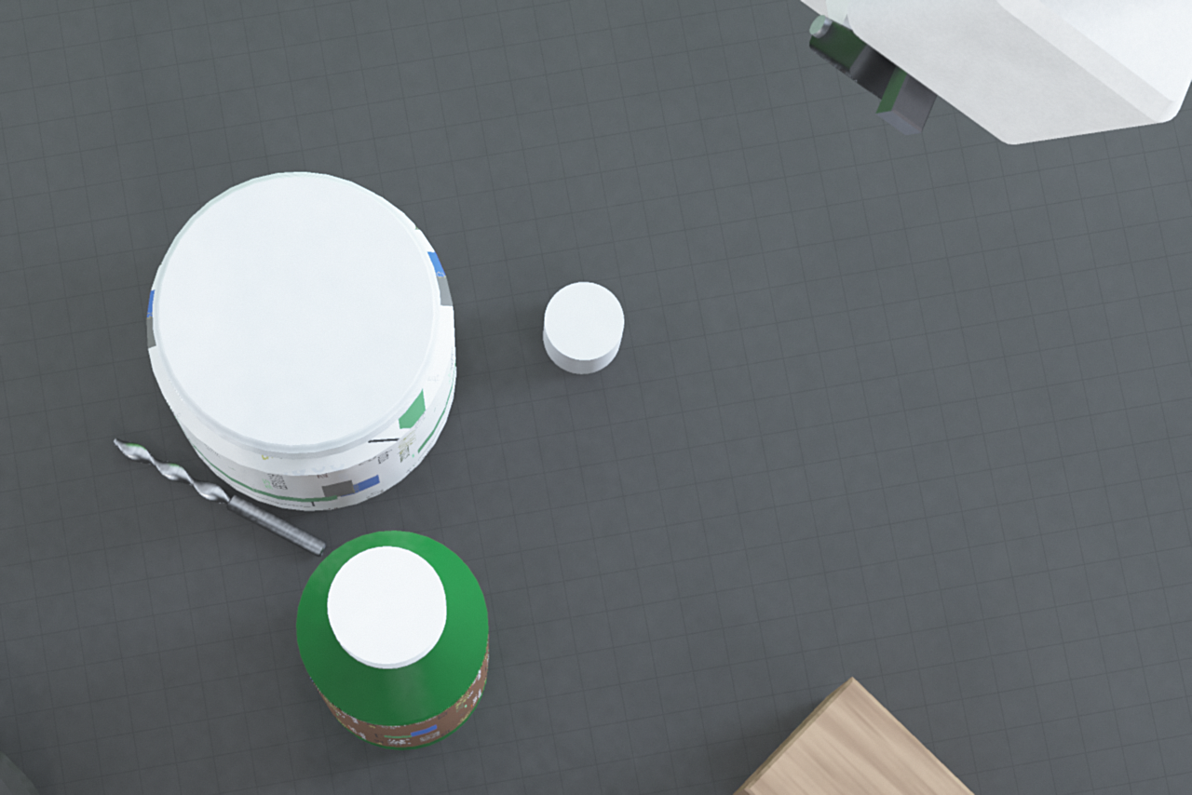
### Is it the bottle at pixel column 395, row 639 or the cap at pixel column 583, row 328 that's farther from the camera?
the cap

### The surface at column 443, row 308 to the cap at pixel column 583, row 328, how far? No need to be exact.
3 inches

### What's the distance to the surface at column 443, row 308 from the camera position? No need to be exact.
36 inches

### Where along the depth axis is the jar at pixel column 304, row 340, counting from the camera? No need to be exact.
35 inches

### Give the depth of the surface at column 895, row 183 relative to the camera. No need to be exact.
40 inches

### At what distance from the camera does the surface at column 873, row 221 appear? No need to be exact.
40 inches

